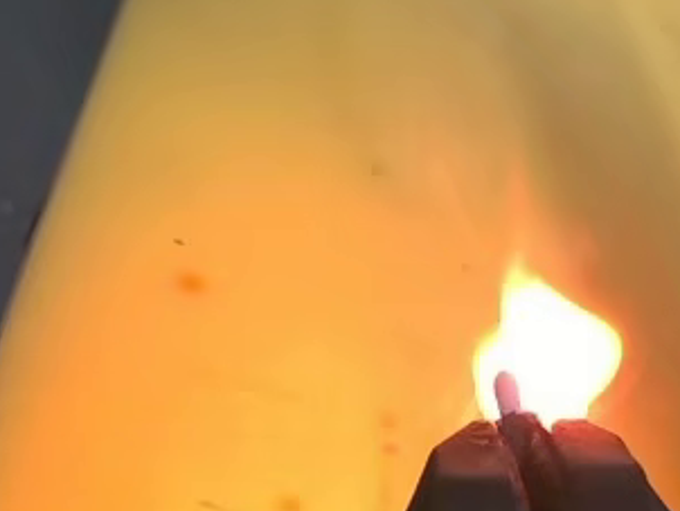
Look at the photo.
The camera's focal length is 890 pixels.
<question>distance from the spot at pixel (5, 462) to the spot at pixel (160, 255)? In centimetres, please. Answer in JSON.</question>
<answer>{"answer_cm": 6.1}</answer>
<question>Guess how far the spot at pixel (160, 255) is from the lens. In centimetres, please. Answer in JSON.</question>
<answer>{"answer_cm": 20.6}</answer>
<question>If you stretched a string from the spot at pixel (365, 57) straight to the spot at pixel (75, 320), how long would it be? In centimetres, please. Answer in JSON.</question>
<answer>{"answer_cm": 13.9}</answer>
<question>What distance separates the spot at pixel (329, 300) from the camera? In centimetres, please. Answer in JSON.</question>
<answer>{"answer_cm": 21.1}</answer>
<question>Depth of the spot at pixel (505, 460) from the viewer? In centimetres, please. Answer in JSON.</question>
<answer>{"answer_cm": 8.1}</answer>
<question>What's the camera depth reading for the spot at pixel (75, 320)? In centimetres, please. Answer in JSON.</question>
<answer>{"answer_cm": 18.7}</answer>
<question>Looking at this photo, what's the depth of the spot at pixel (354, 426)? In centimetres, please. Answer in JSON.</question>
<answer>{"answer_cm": 18.8}</answer>
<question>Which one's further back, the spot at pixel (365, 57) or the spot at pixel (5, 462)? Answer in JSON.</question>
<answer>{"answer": "spot at pixel (365, 57)"}</answer>
